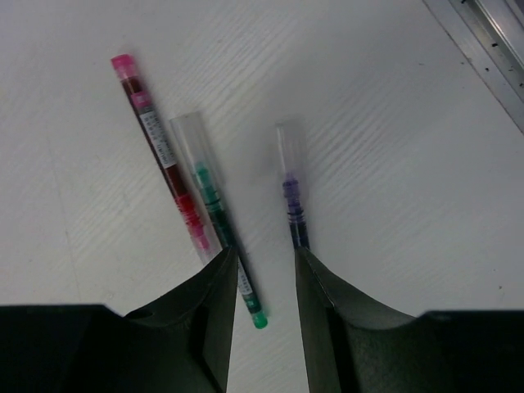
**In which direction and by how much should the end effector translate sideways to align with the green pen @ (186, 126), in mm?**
42 mm to the left, more or less.

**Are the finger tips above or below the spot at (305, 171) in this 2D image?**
The finger tips appear below the spot at (305, 171) in the 2D image.

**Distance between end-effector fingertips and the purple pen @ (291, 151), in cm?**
approx 5.5 cm

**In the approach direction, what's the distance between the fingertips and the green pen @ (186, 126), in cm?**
5.7 cm in the pointing direction.

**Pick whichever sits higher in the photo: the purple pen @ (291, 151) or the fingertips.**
In the photo, the purple pen @ (291, 151) appears higher than the fingertips.

